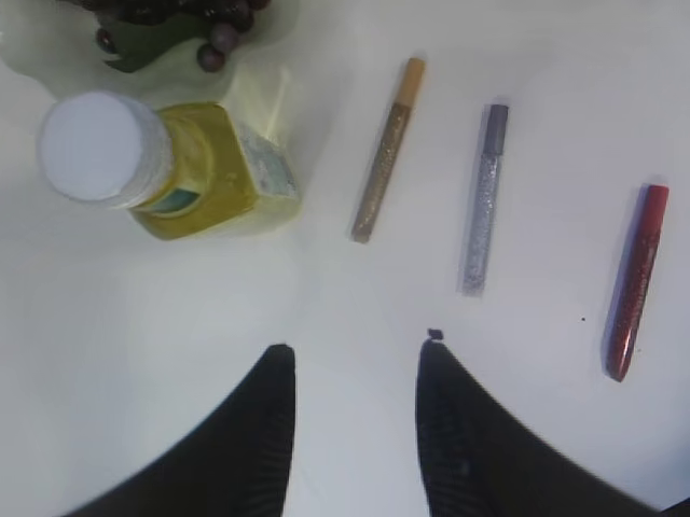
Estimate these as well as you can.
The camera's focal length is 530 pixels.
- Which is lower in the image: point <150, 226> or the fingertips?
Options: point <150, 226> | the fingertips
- the fingertips
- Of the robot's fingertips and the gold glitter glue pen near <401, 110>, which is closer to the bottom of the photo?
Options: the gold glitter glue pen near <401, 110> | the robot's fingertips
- the robot's fingertips
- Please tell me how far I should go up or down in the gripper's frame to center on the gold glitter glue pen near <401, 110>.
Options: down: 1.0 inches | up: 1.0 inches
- up: 1.0 inches
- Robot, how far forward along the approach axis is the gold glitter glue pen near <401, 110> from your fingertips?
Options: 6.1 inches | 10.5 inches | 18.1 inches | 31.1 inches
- 10.5 inches
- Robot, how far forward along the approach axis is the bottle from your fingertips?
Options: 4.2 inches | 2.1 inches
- 4.2 inches
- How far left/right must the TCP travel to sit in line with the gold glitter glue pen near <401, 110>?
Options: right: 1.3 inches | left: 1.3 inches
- right: 1.3 inches
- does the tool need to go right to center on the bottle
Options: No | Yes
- No
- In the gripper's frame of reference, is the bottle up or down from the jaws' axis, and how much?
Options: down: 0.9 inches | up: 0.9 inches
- up: 0.9 inches
